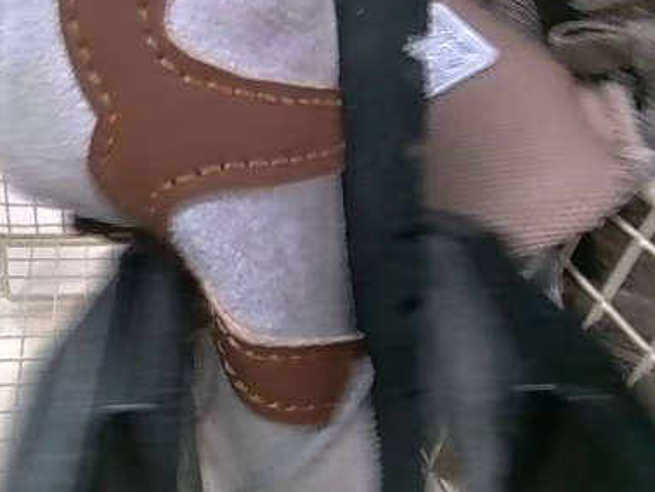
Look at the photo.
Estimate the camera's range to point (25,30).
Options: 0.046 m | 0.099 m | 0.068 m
0.068 m

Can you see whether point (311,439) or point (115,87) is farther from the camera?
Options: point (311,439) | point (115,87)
point (311,439)

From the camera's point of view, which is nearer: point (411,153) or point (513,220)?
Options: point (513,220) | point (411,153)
point (411,153)

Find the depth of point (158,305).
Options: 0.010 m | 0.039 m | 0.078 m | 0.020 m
0.078 m

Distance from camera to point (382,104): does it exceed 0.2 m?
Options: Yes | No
No

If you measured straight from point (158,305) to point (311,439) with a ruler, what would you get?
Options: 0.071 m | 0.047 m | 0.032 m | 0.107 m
0.032 m

